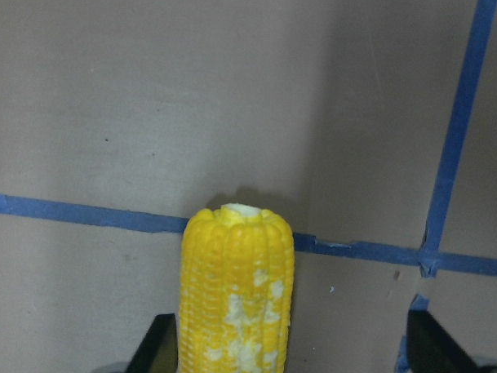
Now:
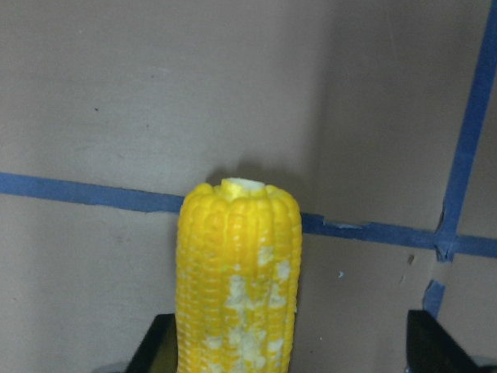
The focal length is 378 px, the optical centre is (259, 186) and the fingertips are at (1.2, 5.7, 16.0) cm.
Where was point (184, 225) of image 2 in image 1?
[187, 248]
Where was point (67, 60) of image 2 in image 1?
[79, 96]
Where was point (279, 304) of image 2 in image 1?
[273, 319]
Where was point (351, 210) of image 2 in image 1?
[340, 230]
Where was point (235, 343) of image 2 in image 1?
[233, 355]
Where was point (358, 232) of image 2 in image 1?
[347, 250]
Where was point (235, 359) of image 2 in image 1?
[233, 370]
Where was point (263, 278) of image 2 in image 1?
[259, 297]
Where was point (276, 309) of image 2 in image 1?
[270, 324]
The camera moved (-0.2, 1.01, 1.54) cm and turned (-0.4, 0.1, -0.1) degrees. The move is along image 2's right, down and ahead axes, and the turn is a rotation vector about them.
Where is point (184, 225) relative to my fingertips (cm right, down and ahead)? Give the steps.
Same point in image 1: (187, 248)
Lens distortion: small
Without the rotation = (187, 248) rotated by (0.4, -0.1, 0.1) degrees = (186, 245)
Shift in y = 245 - 225 = 20 px
Pixels from centre = 245 - 186 = 59 px
Depth = (focal length · move down - pixels from centre · move ahead) / shift = (378 · 1.01 - 59 · 1.54) / 20 = (381.78 - 90.86) / 20 = 290.92 / 20 = 14.5 cm
Right of the camera = (x - centre x) · depth / focal length = (184 - 259) · 14.5 / 378 = -2.9 cm
Down from the camera = (y - centre y) · depth / focal length = (225 - 186) · 14.5 / 378 = 1.5 cm
From the fingertips = (right, down, depth) - fingertips = (-2.9, 1.5, 14.5) - (1.2, 5.7, 16.0) = (-4.1, -4.2, -1.5) cm
Between the fingers? no
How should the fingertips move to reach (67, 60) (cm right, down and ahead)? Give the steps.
Same point in image 1: (79, 96)
Lens distortion: small
Without the rotation = (79, 96) rotated by (0.4, -0.1, 0.1) degrees = (78, 93)
Shift in y = 93 - 60 = 33 px
Pixels from centre = 93 - 186 = -93 px
Depth = (focal length · move down - pixels from centre · move ahead) / shift = (378 · 1.01 - (-93) · 1.54) / 33 = (381.78 - (-143.22)) / 33 = 525 / 33 = 15.9 cm
Right of the camera = (x - centre x) · depth / focal length = (67 - 259) · 15.9 / 378 = -8.1 cm
Down from the camera = (y - centre y) · depth / focal length = (60 - 186) · 15.9 / 378 = -5.3 cm
From the fingertips = (right, down, depth) - fingertips = (-8.1, -5.3, 15.9) - (1.2, 5.7, 16.0) = (-9.3, -11.0, -0.1) cm
Between the fingers? no
